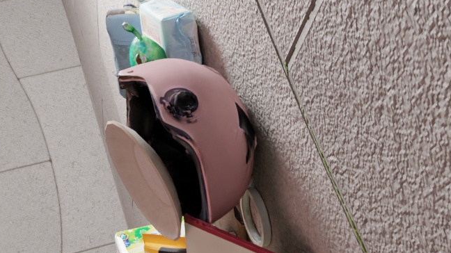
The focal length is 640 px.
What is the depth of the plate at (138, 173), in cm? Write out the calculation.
Edges: (110, 120), (177, 238)
Actual size ≈ 18.9 cm
Apparent size = sqrt((177 - 110)^2 + (238 - 120)^2) = 136 px
Depth = focal length * actual size / apparent size = 640 * 18.9 / 136 = 88.9 cm
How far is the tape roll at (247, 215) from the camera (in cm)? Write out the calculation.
Edges: (247, 189), (266, 247)
Actual size ≈ 9.1 cm
Apparent size = sqrt((266 - 247)^2 + (247 - 189)^2) = 61 px
Depth = focal length * actual size / apparent size = 640 * 9.1 / 61 = 95.5 cm
